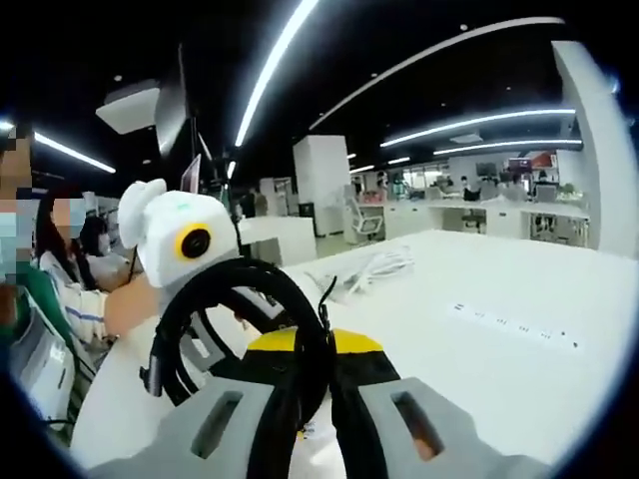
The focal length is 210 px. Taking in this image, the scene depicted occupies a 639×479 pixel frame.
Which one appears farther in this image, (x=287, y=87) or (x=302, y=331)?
(x=287, y=87)

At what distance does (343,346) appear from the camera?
0.091 meters

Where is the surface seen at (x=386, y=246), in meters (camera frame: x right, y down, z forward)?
(0.250, 0.028, 0.736)

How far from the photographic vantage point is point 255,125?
3696 millimetres

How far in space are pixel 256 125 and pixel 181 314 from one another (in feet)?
14.646

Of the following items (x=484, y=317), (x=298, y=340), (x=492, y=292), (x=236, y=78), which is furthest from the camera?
(x=236, y=78)

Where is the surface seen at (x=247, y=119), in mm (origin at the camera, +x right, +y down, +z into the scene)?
(-1206, -2048, 3037)

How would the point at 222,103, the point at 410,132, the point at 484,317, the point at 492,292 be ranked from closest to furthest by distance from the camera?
the point at 484,317 → the point at 492,292 → the point at 222,103 → the point at 410,132

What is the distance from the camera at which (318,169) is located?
4.045 m

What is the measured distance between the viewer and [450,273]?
40.7 cm

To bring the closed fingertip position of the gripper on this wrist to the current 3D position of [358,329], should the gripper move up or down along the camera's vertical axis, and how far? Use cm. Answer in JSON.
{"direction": "down", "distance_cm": 7.8}

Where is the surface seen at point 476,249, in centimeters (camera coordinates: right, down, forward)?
(49.4, 3.3, 52.0)

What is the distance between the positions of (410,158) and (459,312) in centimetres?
527.8

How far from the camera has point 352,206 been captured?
335.8 centimetres

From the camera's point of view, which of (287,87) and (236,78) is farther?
(287,87)

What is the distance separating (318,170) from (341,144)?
837 millimetres

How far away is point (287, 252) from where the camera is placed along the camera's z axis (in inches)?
80.35

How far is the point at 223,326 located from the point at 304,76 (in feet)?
10.432

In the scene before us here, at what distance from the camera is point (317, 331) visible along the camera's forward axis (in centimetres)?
10.2

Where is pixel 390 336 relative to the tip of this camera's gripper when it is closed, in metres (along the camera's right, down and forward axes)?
(0.088, 0.078, 0.127)

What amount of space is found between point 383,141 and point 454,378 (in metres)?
5.256

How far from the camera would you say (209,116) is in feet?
9.238

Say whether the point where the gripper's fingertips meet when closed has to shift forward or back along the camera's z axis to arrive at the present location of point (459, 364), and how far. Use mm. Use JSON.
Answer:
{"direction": "forward", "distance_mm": 38}

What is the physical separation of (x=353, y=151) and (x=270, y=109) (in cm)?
255.7

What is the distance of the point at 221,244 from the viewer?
129 mm

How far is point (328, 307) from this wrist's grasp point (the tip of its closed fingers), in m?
0.249

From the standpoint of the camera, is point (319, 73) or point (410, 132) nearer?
point (319, 73)
